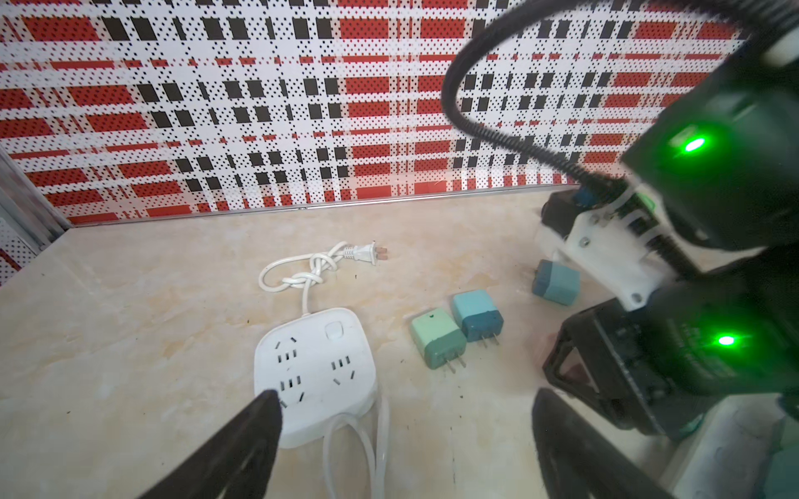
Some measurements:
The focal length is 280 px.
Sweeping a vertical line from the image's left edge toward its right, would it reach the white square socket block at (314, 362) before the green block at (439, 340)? Yes
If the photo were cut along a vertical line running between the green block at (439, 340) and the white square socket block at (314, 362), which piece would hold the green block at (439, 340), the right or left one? Right
